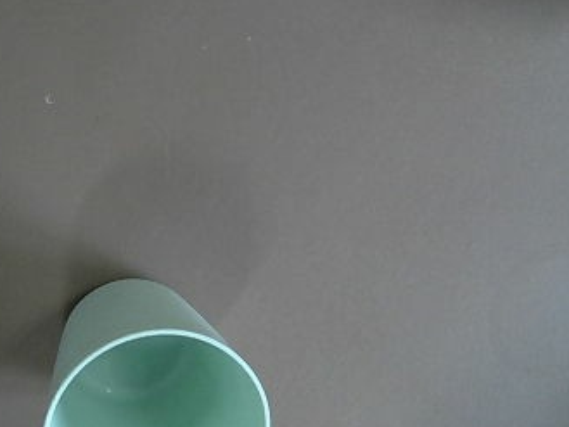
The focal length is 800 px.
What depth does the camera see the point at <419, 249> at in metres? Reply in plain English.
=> I'd estimate 0.357 meters.
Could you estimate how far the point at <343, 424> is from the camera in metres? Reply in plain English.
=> 0.371 meters or so.
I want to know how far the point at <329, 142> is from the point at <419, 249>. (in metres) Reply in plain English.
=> Straight line: 0.065 meters.
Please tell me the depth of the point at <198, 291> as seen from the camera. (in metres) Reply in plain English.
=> 0.334 meters.
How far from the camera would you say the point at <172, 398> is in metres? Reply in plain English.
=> It's 0.327 meters away.
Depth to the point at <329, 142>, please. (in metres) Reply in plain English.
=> Somewhere near 0.332 meters.
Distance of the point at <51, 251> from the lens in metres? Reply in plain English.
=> The depth is 0.312 meters.
